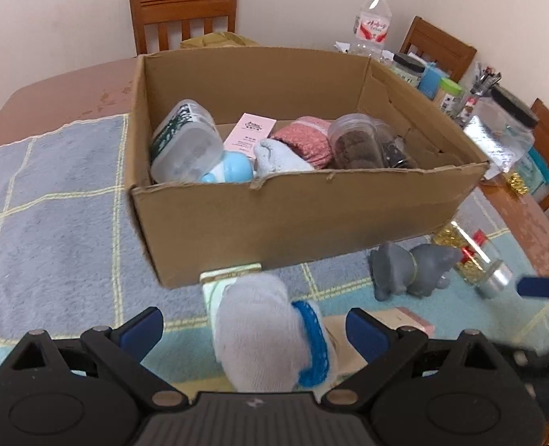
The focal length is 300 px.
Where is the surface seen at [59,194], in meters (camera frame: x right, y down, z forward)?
(-0.216, -0.032, 0.242)

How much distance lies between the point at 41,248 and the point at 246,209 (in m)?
0.197

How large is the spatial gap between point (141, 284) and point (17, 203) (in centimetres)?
18.7

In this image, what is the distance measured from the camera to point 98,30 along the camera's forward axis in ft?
2.404

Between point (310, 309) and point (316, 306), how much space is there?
0.047 meters

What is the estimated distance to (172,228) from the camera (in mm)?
153

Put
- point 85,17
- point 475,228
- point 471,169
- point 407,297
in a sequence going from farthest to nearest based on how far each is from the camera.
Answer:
1. point 85,17
2. point 475,228
3. point 407,297
4. point 471,169

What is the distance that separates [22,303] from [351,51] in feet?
1.966

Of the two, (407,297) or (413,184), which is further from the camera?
(407,297)

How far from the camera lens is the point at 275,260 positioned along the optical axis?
21.6cm

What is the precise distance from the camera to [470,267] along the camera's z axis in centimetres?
23.9

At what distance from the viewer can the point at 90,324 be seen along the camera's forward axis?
17.5cm

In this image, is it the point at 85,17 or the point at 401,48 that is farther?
the point at 401,48

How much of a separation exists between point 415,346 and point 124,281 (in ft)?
0.658

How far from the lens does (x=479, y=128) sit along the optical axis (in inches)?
14.88

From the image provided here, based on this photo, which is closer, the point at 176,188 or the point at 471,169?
the point at 176,188

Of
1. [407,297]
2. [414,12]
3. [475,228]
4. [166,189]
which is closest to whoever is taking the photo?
[166,189]

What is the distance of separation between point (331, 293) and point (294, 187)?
0.361 feet

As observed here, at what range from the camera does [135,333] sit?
0.323 ft

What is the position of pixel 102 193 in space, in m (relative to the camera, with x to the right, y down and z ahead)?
(-0.167, -0.031, 0.254)

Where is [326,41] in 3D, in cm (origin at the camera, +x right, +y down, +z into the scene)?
(23.7, -79.4, 111.1)

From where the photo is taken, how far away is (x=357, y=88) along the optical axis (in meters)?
0.359

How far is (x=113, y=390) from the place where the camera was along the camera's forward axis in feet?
0.176
